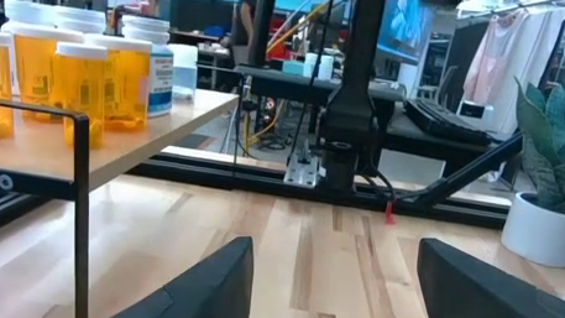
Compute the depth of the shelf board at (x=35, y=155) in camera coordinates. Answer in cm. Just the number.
22.6
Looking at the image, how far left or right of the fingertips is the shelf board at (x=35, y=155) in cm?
16.2 to the left
